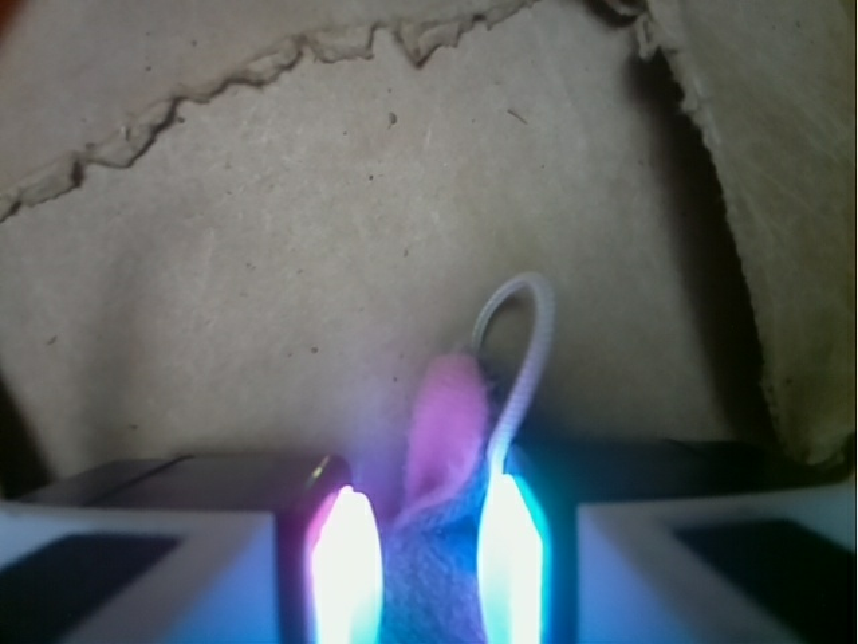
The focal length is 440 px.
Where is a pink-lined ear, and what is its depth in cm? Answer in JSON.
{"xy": [451, 408], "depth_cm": 6.9}
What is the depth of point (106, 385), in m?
0.068
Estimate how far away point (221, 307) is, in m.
0.069
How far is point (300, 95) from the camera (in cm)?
6.7
